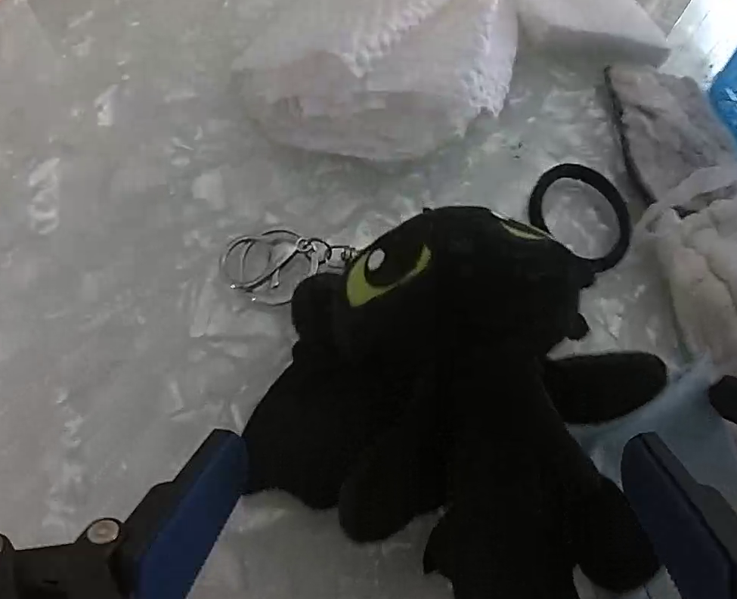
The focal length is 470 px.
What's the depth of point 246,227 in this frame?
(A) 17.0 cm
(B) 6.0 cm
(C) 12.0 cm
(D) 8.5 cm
(A) 17.0 cm

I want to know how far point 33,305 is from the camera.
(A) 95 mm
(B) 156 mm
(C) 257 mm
(B) 156 mm

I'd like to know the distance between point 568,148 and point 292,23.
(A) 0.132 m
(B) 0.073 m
(A) 0.132 m

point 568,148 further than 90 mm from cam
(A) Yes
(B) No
(A) Yes

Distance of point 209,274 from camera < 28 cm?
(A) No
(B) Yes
(B) Yes

